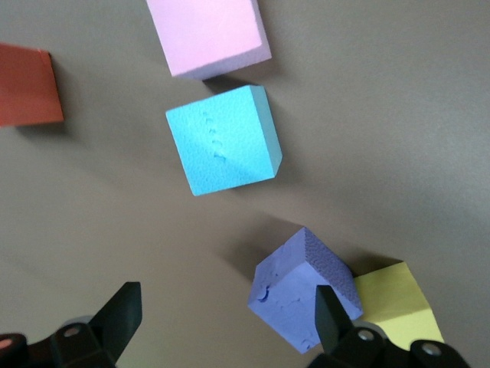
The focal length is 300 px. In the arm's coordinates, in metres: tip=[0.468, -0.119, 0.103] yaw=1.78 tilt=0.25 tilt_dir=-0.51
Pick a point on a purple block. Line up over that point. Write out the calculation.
Purple block: pixel (295, 287)
Going straight down, the gripper lands at: (256, 222)
Gap right in the picture: about 0.037 m
Gap up in the picture: about -0.025 m
Picture right, in the arm's axes = (cos(yaw), sin(yaw)) = (cos(1.78), sin(1.78)) = (-0.208, 0.978)
Picture up, in the arm's axes = (-sin(yaw), cos(yaw)) = (-0.978, -0.208)
Move = gap right * picture right + gap up * picture up = 0.037 * (-0.208, 0.978) + (-0.025) * (-0.978, -0.208) = (0.017, 0.041) m
Target = tip + move = (0.468, -0.119) + (0.017, 0.041) = (0.485, -0.078) m
Distance to move = sqrt(0.017^2 + 0.041^2) = 0.044 m
Lined up before moving (within 0.02 m)? 0.044 >= 0.02, so no
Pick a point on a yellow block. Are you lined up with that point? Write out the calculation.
Yellow block: pixel (399, 302)
Going straight down, the gripper lands at: (256, 222)
Gap right in the picture: about 0.114 m
Gap up in the picture: about -0.042 m
Picture right, in the arm's axes = (cos(yaw), sin(yaw)) = (cos(1.78), sin(1.78)) = (-0.208, 0.978)
Picture up, in the arm's axes = (-sin(yaw), cos(yaw)) = (-0.978, -0.208)
Move = gap right * picture right + gap up * picture up = 0.114 * (-0.208, 0.978) + (-0.042) * (-0.978, -0.208) = (0.017, 0.120) m
Target = tip + move = (0.468, -0.119) + (0.017, 0.120) = (0.485, 0.001) m
Distance to move = sqrt(0.017^2 + 0.120^2) = 0.121 m
Lined up (within 0.02 m)? 0.121 >= 0.02, so no
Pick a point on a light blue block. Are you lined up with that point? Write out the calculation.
Light blue block: pixel (223, 142)
Going straight down, the gripper lands at: (256, 222)
Gap right in the picture: about -0.012 m
Gap up in the picture: about 0.080 m
Picture right, in the arm's axes = (cos(yaw), sin(yaw)) = (cos(1.78), sin(1.78)) = (-0.208, 0.978)
Picture up, in the arm's axes = (-sin(yaw), cos(yaw)) = (-0.978, -0.208)
Move = gap right * picture right + gap up * picture up = -0.012 * (-0.208, 0.978) + 0.080 * (-0.978, -0.208) = (-0.076, -0.028) m
Target = tip + move = (0.468, -0.119) + (-0.076, -0.028) = (0.392, -0.147) m
Distance to move = sqrt((-0.076)^2 + (-0.028)^2) = 0.081 m
Lined up (within 0.02 m)? 0.081 >= 0.02, so no
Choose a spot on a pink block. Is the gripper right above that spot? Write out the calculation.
Pink block: pixel (207, 34)
Going straight down, the gripper lands at: (256, 222)
Gap right in the picture: about -0.019 m
Gap up in the picture: about 0.144 m
Picture right, in the arm's axes = (cos(yaw), sin(yaw)) = (cos(1.78), sin(1.78)) = (-0.208, 0.978)
Picture up, in the arm's axes = (-sin(yaw), cos(yaw)) = (-0.978, -0.208)
Move = gap right * picture right + gap up * picture up = -0.019 * (-0.208, 0.978) + 0.144 * (-0.978, -0.208) = (-0.137, -0.049) m
Target = tip + move = (0.468, -0.119) + (-0.137, -0.049) = (0.331, -0.168) m
Distance to move = sqrt((-0.137)^2 + (-0.049)^2) = 0.145 m
Lined up (within 0.02 m)? 0.145 >= 0.02, so no
